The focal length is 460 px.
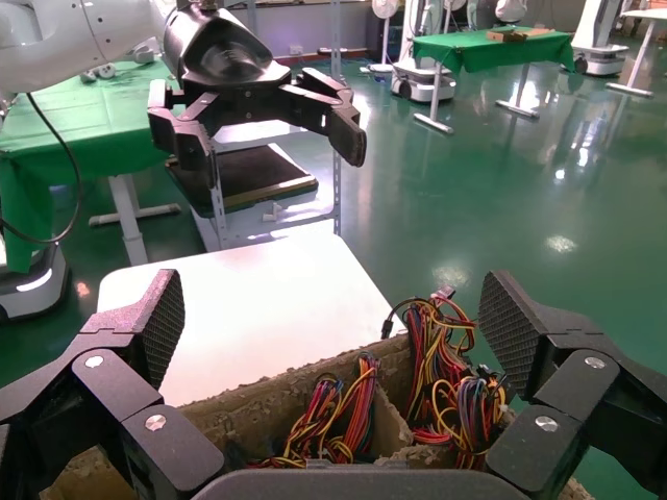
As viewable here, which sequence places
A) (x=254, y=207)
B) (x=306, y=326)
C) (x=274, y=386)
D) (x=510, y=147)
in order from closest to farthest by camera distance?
(x=274, y=386) < (x=306, y=326) < (x=254, y=207) < (x=510, y=147)

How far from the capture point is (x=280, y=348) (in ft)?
2.729

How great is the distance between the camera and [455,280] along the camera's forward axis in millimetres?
2073

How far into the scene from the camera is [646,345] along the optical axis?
1.742 metres

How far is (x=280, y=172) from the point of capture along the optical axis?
6.623ft

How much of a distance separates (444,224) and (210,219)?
127.9 cm

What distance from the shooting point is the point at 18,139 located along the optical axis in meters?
1.232

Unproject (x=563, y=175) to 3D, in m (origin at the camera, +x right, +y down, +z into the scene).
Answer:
(1.447, -0.472, 2.982)

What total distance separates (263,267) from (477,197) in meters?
1.996

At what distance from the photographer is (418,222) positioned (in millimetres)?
2491

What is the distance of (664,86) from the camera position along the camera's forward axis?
181.52 inches

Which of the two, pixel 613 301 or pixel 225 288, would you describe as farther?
pixel 613 301

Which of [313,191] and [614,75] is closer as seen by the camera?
[313,191]

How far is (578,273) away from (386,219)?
3.118 ft

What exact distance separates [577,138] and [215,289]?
3.391m

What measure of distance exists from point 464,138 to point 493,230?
4.471ft

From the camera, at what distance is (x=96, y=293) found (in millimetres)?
2009

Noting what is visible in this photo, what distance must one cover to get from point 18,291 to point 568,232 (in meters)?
2.565

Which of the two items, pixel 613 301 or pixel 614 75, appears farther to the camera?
pixel 614 75

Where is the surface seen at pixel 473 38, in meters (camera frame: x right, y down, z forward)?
(0.957, -1.460, 3.205)

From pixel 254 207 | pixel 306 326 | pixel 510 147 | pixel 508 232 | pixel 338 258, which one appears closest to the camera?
pixel 306 326

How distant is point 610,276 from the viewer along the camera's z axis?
2094 millimetres

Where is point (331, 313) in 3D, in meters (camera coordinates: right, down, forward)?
(-0.005, 0.127, 0.919)
